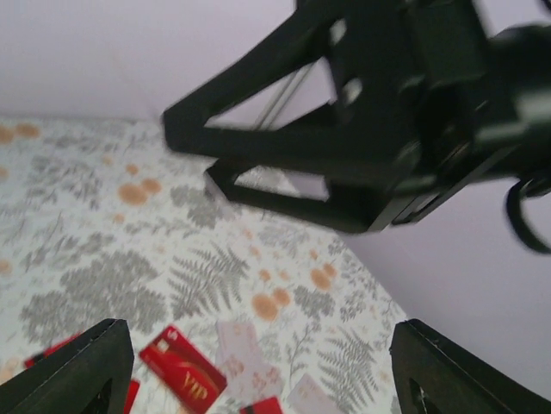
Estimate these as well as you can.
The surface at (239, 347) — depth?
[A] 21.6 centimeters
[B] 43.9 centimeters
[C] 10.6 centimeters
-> B
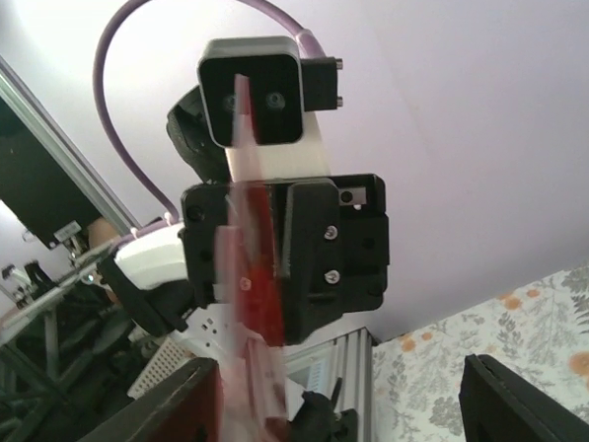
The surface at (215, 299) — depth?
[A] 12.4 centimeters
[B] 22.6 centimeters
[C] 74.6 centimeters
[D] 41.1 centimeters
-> B
